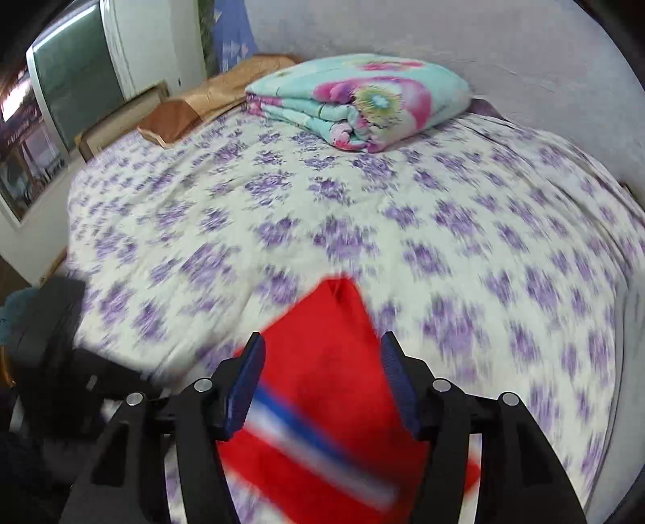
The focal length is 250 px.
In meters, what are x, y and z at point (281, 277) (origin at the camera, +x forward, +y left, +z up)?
(0.269, 0.046, -0.003)

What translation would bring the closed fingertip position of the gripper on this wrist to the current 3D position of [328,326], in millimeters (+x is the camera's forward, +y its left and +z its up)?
(74, -3, -6)

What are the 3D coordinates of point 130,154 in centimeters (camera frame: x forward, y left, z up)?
(50.1, 57.2, 35.5)

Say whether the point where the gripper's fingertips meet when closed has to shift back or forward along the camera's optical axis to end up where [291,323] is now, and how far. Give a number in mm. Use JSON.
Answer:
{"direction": "forward", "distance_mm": 82}

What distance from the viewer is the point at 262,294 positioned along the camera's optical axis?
0.853 feet

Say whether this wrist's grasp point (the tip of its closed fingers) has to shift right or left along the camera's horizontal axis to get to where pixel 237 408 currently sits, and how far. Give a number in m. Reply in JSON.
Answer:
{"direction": "left", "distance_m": 0.031}

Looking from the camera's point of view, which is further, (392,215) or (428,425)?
(392,215)

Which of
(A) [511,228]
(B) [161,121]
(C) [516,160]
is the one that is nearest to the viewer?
(A) [511,228]

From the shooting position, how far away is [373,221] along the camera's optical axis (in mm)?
311

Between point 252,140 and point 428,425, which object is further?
point 252,140

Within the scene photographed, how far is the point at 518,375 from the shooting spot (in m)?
0.184

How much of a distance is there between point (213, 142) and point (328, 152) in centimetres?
26.5

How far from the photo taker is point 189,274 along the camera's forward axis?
0.262 m

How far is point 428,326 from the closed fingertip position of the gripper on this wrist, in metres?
0.146

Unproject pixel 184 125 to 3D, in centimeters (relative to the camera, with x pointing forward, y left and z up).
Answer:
(48.7, 36.2, 39.0)

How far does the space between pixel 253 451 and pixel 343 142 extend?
1.424ft

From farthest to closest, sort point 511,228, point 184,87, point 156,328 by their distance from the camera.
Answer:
1. point 184,87
2. point 511,228
3. point 156,328

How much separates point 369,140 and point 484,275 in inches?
10.85

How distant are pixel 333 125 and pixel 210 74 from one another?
1.446m

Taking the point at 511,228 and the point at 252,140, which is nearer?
the point at 511,228

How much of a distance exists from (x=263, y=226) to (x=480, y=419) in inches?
11.39

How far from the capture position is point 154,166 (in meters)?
0.432

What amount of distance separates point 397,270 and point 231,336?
19.2 centimetres

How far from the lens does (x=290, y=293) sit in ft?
0.848

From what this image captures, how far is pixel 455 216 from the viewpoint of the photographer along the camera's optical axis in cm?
31.1

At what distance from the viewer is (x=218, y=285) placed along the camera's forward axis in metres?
0.255

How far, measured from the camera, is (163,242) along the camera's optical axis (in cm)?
30.4
